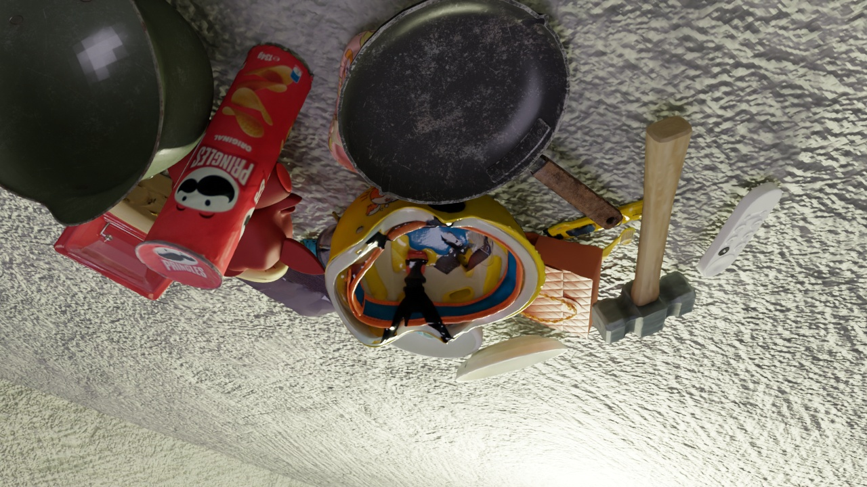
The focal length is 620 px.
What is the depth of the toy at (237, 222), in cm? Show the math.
Edges: (227, 100), (227, 276)
Actual span parallel to the image plane: about 19.8 cm
Apparent span = 276 - 100 = 176 px
Distance = focal length * actual span / apparent span = 620 * 19.8 / 176 = 69.8 cm
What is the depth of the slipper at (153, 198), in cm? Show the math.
Edges: (108, 211), (289, 194)
Actual span parallel to the image plane: about 23.4 cm
Apparent span = sqrt((289 - 108)^2 + (211 - 194)^2) = 182 px
Distance = focal length * actual span / apparent span = 620 * 23.4 / 182 = 79.7 cm
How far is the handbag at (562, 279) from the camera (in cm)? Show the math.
Edges: (568, 241), (548, 327)
Actual span parallel to the image plane: about 11.4 cm
Apparent span = sqrt((568 - 548)^2 + (327 - 241)^2) = 88 px
Distance = focal length * actual span / apparent span = 620 * 11.4 / 88 = 80.3 cm
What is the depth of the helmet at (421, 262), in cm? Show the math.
Edges: (324, 274), (545, 274)
Actual span parallel to the image plane: about 25.5 cm
Apparent span = 545 - 324 = 221 px
Distance = focal length * actual span / apparent span = 620 * 25.5 / 221 = 71.5 cm
